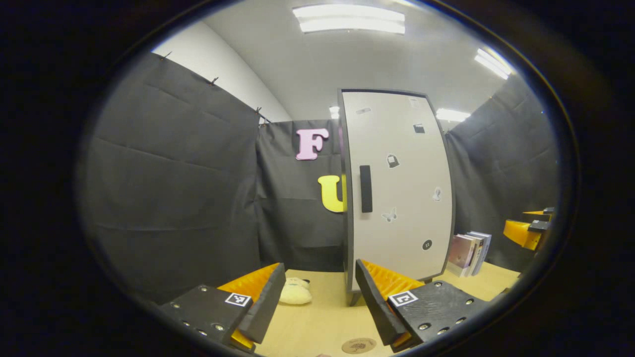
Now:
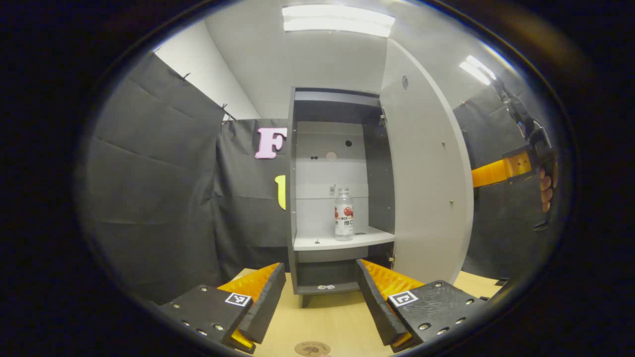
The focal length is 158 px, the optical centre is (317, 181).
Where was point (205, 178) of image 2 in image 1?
[247, 182]
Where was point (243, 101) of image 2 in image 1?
[274, 104]
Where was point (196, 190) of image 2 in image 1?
[239, 193]
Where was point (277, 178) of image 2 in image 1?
[320, 179]
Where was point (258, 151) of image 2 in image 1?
[299, 153]
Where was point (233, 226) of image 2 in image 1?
[278, 228]
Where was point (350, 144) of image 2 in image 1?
hidden
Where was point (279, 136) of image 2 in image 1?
[318, 137]
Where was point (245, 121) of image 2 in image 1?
[282, 123]
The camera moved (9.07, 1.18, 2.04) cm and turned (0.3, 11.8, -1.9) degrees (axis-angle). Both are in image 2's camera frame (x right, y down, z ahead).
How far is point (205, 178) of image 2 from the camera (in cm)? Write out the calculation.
In image 1: (247, 182)
Lens distortion: too large to triangulate
Depth ≈ 100.2 cm
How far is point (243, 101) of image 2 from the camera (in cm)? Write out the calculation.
In image 1: (274, 104)
Lens distortion: too large to triangulate
Depth ≈ 239.1 cm
